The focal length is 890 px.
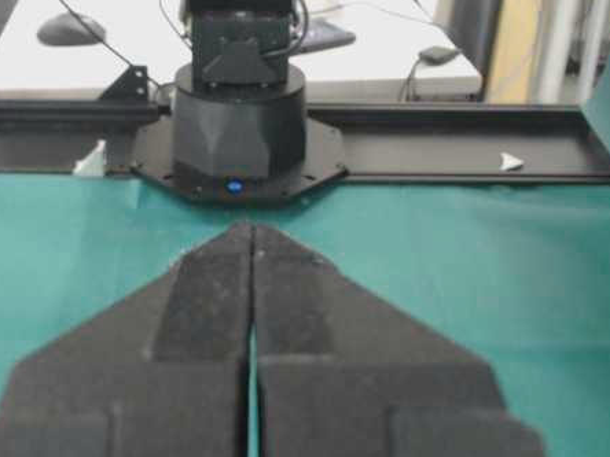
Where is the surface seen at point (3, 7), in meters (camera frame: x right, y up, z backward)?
(-1.013, 0.745, -2.945)

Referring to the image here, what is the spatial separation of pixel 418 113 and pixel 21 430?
889 millimetres

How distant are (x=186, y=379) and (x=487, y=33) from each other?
1689 millimetres

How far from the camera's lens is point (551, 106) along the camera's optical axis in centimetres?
97.5

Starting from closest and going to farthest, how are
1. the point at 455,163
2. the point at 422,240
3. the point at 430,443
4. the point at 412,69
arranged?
the point at 430,443
the point at 422,240
the point at 455,163
the point at 412,69

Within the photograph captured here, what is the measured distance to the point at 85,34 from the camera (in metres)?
1.132

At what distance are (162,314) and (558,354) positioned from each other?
0.556m

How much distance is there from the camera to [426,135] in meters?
0.931

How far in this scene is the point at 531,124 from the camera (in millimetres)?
962

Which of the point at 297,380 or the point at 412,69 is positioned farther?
the point at 412,69

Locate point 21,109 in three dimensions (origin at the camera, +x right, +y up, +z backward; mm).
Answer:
(-294, 124, -911)

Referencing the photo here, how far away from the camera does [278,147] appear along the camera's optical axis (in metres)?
0.777

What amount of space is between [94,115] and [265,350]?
84.5 cm

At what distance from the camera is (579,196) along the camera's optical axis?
2.706 ft

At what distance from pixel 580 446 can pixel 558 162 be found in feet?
1.315

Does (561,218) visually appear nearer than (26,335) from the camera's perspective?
No

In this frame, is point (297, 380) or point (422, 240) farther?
point (422, 240)

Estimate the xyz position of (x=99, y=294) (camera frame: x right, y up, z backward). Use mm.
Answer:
(-151, -49, -651)

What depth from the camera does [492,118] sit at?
3.136 ft

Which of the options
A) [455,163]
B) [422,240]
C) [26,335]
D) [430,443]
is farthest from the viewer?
[455,163]

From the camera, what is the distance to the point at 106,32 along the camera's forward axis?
1.166m

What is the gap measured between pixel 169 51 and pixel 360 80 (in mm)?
245

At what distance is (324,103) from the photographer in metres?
0.954
